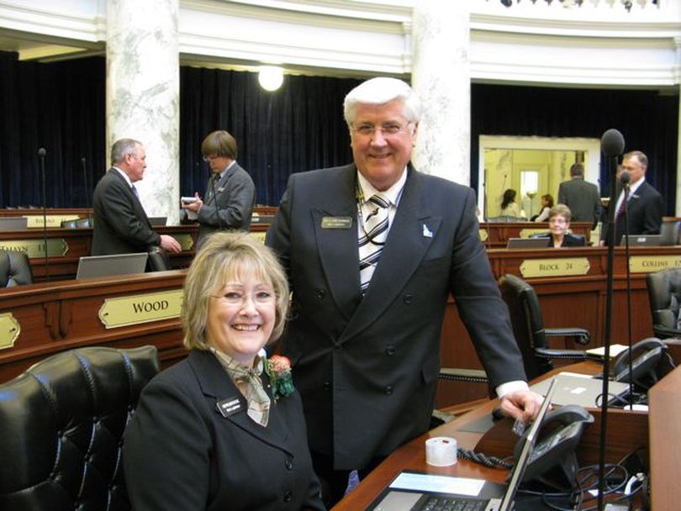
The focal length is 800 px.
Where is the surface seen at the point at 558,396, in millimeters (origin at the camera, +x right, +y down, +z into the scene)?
(588, 380, 2158)

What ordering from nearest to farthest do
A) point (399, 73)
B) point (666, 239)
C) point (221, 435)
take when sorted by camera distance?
point (221, 435) → point (666, 239) → point (399, 73)

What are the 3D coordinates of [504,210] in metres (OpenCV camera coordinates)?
(2.59, -0.71, 12.61)

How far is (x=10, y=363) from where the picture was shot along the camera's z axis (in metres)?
2.70

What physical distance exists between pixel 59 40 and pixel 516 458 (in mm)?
7455

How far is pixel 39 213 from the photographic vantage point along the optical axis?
27.3 ft

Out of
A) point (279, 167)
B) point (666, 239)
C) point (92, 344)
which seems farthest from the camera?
point (279, 167)

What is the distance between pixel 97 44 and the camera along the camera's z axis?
7781 millimetres

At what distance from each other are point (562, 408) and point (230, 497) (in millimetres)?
695

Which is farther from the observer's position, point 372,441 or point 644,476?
point 372,441

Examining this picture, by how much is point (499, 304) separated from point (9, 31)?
684 centimetres

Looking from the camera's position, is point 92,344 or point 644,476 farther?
point 92,344

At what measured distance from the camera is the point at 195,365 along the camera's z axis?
4.96 feet

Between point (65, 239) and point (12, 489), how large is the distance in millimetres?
4319

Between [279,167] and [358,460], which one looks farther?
[279,167]

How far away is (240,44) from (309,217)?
281 inches

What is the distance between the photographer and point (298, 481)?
61.7 inches

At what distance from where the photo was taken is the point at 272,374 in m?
1.63

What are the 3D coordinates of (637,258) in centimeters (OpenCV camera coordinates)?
(205, 2, 553)

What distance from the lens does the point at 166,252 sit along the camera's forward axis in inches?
195

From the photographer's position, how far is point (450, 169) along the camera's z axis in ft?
28.2

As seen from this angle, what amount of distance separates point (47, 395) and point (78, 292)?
65.4 inches

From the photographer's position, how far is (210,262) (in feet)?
5.18
